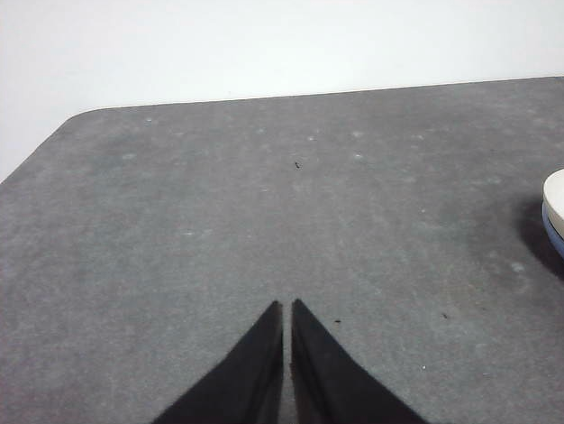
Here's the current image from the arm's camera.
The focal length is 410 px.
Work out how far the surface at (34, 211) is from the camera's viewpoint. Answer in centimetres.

42 cm

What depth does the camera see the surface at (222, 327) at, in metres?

0.28 m

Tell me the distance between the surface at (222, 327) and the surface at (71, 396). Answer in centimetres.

9 cm

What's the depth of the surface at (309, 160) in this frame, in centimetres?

50 cm

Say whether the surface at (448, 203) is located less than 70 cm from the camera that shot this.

Yep

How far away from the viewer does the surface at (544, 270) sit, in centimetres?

31 cm

